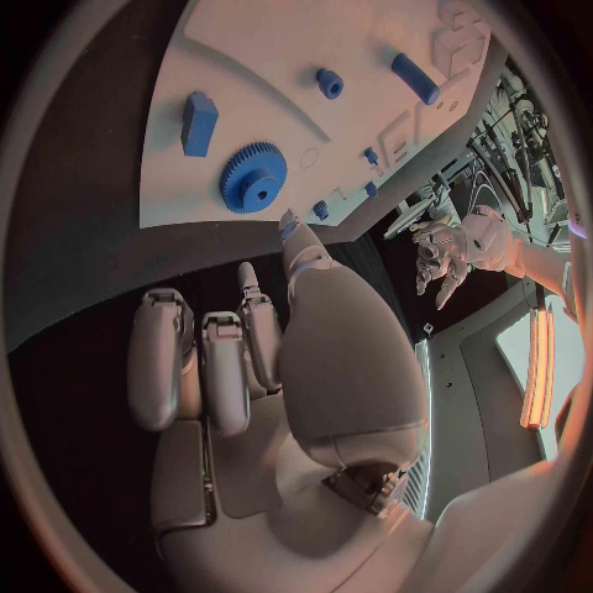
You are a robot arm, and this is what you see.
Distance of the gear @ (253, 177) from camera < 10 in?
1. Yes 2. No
1
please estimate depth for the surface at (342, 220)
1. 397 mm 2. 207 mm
1
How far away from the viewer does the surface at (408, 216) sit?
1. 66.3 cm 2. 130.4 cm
2
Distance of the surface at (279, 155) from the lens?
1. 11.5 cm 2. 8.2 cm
1
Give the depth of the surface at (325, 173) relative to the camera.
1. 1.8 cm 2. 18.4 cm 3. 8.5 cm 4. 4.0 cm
2
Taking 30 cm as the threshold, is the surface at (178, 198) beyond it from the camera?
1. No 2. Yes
1
